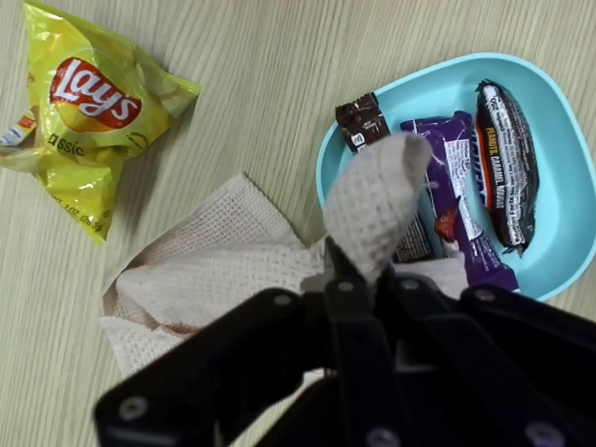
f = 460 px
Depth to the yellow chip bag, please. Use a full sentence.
The yellow chip bag is at a depth of 30.3 centimeters.
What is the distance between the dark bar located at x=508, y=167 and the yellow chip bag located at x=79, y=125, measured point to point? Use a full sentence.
Between the dark bar located at x=508, y=167 and the yellow chip bag, the distance is 30.1 centimeters.
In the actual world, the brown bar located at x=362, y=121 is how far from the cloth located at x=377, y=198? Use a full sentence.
Going straight from the brown bar located at x=362, y=121 to the cloth covers 18.8 centimeters.
